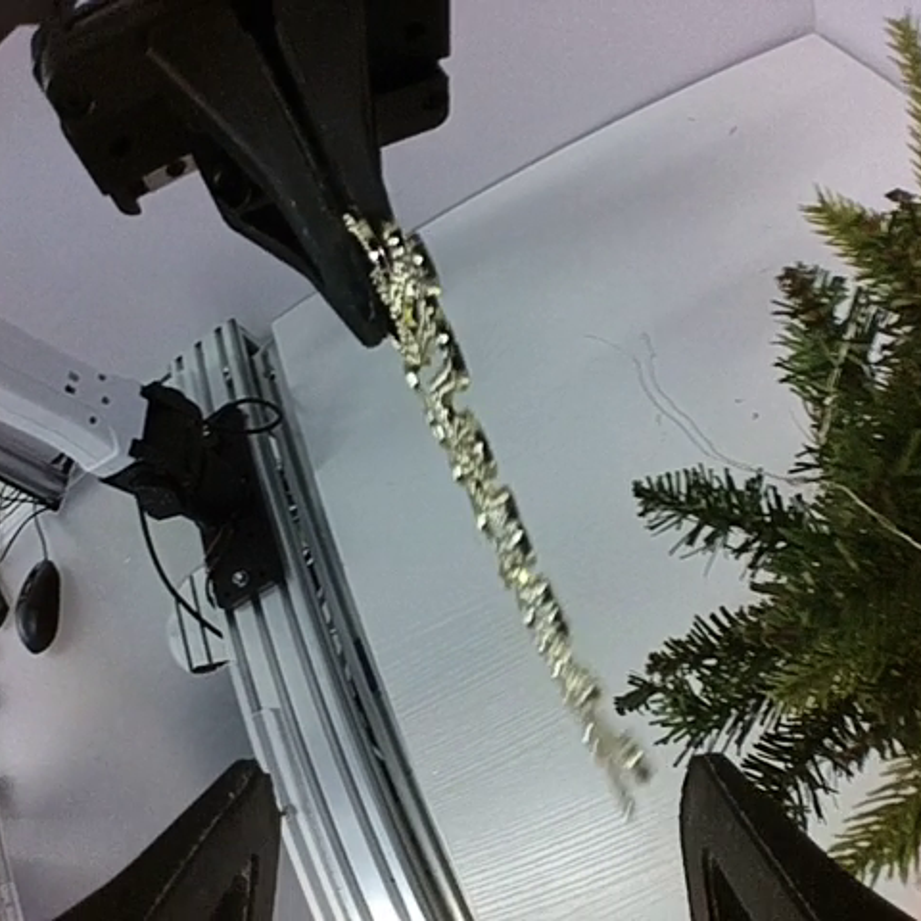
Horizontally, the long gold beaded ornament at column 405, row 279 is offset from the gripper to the left.
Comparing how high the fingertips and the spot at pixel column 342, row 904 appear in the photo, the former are higher.
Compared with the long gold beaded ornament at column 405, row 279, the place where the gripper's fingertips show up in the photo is lower.
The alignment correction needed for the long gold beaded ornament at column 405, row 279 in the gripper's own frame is 1.2 centimetres left and 6.8 centimetres up.
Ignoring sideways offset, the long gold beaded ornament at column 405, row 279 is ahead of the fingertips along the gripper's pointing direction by 5.1 centimetres.
